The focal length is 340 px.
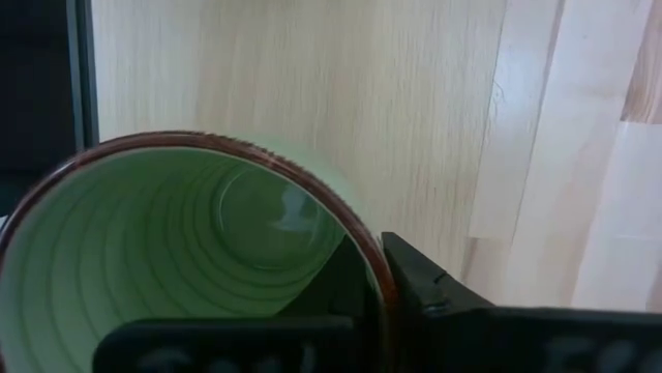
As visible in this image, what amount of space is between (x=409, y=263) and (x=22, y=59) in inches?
11.37

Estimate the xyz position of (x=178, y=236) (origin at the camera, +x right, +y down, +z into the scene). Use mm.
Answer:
(-61, 19, 134)

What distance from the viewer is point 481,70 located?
150mm

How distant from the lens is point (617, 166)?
195 mm

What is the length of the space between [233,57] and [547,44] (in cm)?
17.1

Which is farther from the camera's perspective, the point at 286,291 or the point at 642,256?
the point at 642,256

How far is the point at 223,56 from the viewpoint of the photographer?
16.5cm

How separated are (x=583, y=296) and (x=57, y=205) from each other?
0.893ft

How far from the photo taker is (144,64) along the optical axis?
0.556 ft

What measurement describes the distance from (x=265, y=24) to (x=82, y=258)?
12.3 centimetres

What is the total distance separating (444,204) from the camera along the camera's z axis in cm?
16.4

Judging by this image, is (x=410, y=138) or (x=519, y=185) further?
(x=519, y=185)

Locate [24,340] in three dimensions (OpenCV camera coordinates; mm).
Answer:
(-84, 42, 92)

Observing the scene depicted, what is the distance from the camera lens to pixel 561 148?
196 millimetres

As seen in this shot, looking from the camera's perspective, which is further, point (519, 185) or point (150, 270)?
point (519, 185)

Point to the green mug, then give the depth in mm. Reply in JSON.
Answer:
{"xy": [198, 249], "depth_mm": 141}

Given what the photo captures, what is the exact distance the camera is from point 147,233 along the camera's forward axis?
0.122 meters

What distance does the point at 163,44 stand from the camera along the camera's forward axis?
16.6 centimetres
